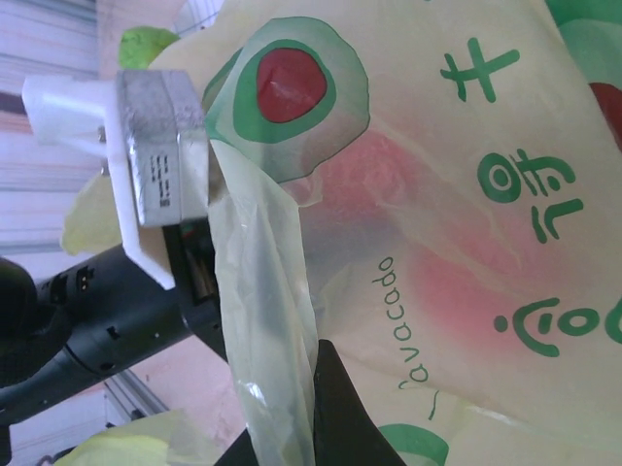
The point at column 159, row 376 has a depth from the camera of 54.1 centimeters.
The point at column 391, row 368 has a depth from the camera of 22.0 centimeters.
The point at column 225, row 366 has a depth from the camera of 39.0 centimeters.
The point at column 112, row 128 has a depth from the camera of 11.7 centimeters.
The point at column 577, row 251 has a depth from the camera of 15.7 centimeters.
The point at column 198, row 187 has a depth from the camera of 12.5 centimeters.
